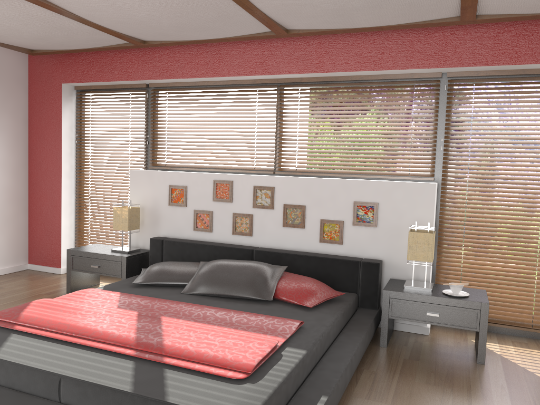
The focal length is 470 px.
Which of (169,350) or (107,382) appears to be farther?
(169,350)

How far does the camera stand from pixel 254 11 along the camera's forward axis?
3291mm

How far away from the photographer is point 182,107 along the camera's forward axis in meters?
4.74

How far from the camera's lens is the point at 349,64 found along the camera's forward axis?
12.9ft

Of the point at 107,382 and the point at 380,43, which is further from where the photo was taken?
the point at 380,43

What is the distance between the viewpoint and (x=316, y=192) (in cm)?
399

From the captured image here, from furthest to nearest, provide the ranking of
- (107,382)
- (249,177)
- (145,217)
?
(145,217) > (249,177) > (107,382)

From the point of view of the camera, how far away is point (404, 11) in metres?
3.12

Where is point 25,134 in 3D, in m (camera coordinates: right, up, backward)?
(-2.76, 0.77, -5.28)

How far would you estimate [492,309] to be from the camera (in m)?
3.77

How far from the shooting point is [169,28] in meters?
3.62

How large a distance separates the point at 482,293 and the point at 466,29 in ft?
6.53

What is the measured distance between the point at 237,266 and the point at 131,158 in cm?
223

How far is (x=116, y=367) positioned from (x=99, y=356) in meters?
0.17

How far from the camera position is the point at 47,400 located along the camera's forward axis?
6.92ft

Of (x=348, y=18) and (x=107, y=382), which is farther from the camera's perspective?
(x=348, y=18)

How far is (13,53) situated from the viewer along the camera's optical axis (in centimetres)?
507

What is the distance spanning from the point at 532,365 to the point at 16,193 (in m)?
5.19

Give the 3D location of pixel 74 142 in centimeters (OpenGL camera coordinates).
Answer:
(-222, 68, -529)

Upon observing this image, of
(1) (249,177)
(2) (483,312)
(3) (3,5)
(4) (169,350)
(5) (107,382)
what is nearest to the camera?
(5) (107,382)

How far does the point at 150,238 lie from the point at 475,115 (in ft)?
9.97

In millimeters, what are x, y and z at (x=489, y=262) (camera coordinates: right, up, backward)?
(1793, -490, -3827)

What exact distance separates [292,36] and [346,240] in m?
1.75
